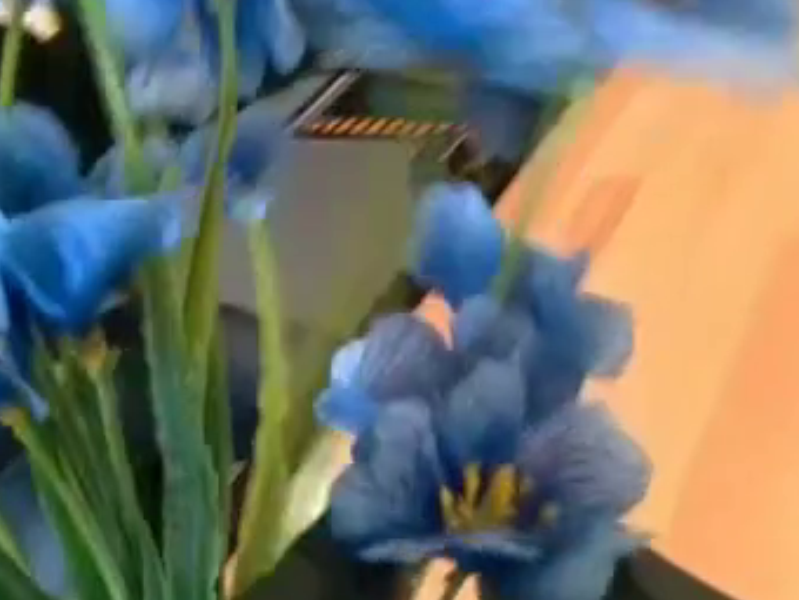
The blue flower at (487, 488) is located 0.03 m from the end effector's fingertips.
